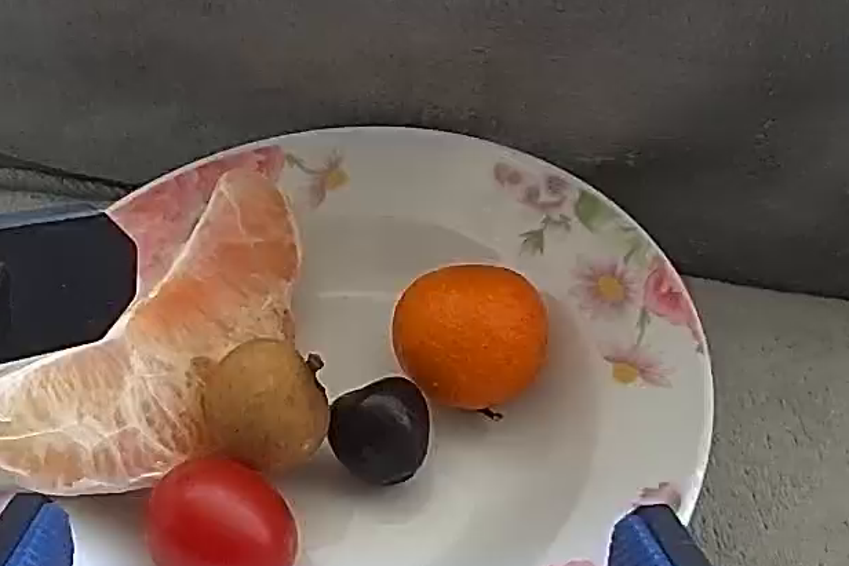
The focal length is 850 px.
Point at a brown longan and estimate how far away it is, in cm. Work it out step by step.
Location: (263, 405)
Opposite edges: (257, 341), (272, 475)
Apparent size = √((272 − 257)² + (475 − 341)²) = 135 px
Actual size ≈ 2.9 cm
Depth = focal length × actual size / apparent size = 850 × 2.9 / 135 = 18.3 cm
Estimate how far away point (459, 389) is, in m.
0.192
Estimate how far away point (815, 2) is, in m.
0.163
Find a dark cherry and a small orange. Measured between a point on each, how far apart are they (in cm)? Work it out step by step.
Dark cherry: at (381, 433), depth ≈ 18.6 cm
Small orange: at (470, 336), depth ≈ 18.8 cm
Difference across the image ≈ 2.9 cm
Depth difference = 18.8 − 18.6 = 0.2 cm
Straight-line distance = √(difference across the image² + depth difference²) = √(2.9² + 0.2²) = 2.9 cm
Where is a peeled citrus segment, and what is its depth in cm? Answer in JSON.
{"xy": [178, 329], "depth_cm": 19.8}
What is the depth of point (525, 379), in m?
0.191
